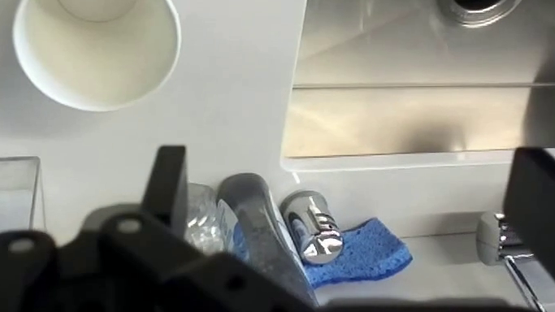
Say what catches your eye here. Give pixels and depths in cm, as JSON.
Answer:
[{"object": "sink", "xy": [375, 22], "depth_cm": 66.1}, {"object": "white cup", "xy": [99, 38], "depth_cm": 41.7}]

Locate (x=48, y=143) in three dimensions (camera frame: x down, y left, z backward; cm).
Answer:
(-1.0, 18.0, -45.6)

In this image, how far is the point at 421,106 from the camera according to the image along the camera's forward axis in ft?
2.321

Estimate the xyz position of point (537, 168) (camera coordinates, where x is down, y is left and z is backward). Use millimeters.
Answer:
(3, -63, -152)

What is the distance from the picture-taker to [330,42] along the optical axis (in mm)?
658

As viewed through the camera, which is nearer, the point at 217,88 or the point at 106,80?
the point at 106,80

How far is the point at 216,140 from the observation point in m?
0.494

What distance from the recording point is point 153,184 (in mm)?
134

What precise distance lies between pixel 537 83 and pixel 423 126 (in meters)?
0.191

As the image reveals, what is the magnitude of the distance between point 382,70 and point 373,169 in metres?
0.188

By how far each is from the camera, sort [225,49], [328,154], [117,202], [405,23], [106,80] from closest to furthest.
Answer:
[106,80] < [225,49] < [117,202] < [328,154] < [405,23]

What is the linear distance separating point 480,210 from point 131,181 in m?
0.345

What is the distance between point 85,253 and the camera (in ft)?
0.371

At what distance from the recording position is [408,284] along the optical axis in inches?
21.64

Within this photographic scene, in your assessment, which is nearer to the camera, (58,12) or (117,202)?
(58,12)

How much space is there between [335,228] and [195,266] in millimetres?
414

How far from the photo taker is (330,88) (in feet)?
2.248

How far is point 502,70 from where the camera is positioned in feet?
2.441
